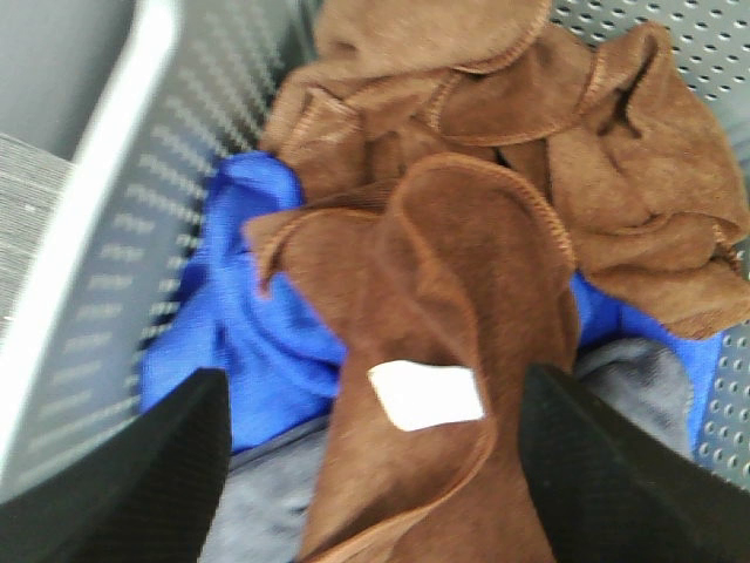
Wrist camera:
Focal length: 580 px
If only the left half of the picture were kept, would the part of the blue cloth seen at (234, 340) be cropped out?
No.
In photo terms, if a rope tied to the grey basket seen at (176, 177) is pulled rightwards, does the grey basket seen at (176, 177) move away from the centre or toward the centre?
Toward the centre.
